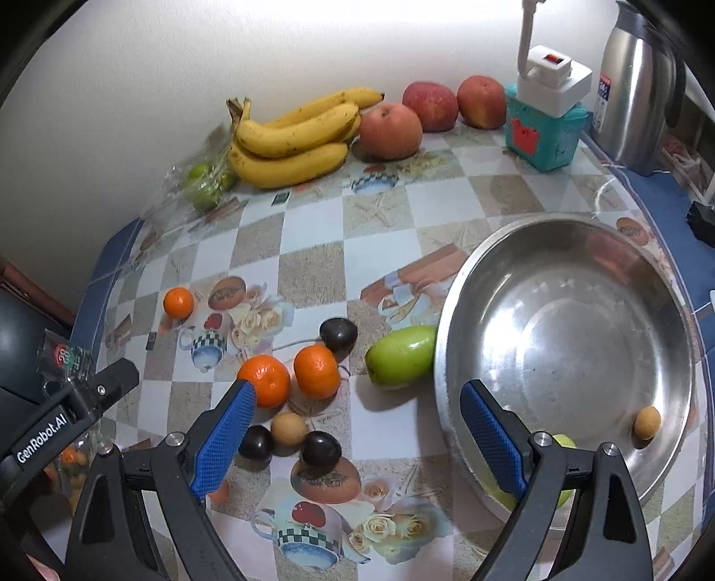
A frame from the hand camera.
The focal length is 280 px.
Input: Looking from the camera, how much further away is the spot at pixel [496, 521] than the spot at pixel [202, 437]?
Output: About 5.3 cm
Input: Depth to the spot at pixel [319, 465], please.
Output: About 15.8 cm
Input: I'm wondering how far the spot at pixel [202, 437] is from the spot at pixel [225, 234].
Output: About 29.3 cm
